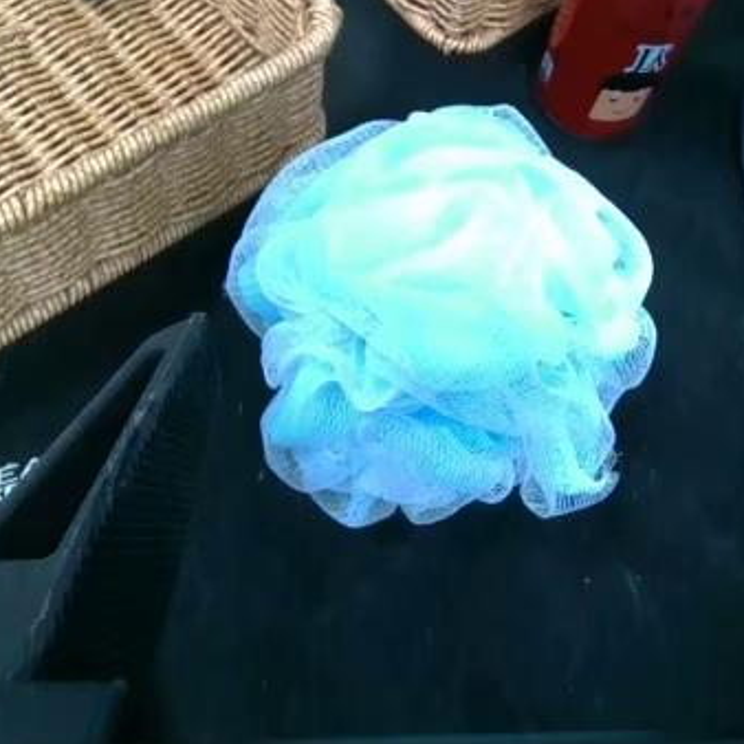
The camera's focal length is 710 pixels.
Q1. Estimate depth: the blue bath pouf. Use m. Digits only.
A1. 0.196

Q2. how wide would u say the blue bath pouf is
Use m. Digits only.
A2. 0.128

